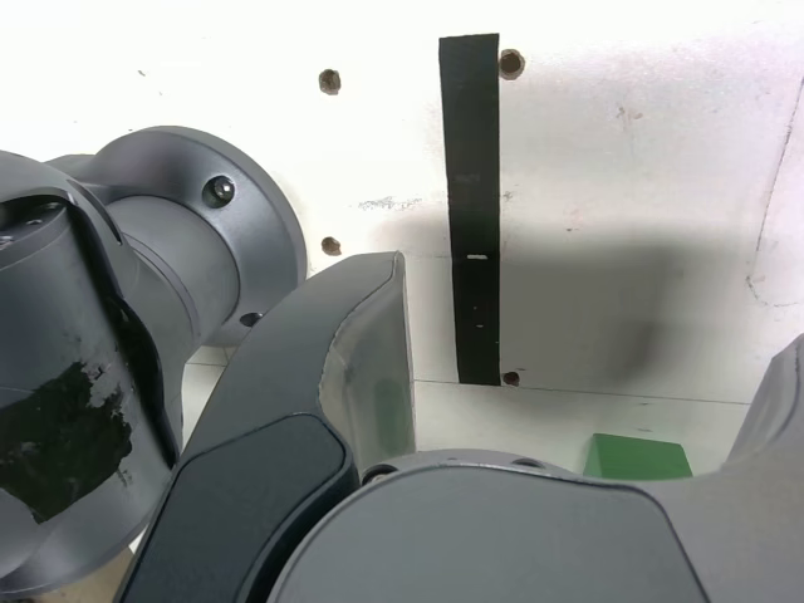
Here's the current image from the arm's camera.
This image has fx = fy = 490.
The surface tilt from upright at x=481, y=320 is 90 deg.
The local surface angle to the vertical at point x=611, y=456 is 1 deg.
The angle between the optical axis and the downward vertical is 34 deg.
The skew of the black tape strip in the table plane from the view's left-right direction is 84 deg.
